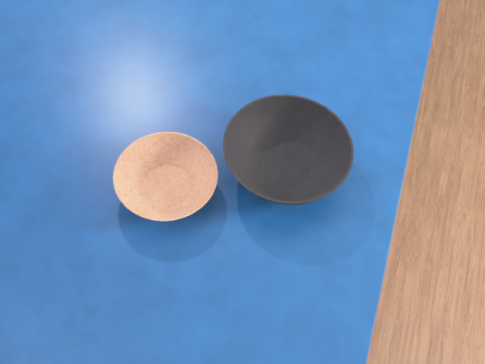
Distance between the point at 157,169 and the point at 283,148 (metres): 0.18
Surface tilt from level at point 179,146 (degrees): 43
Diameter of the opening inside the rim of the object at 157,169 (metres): 0.13
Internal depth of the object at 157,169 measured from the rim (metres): 0.03
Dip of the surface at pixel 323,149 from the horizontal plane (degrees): 42
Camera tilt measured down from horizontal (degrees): 59
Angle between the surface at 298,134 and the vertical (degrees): 54
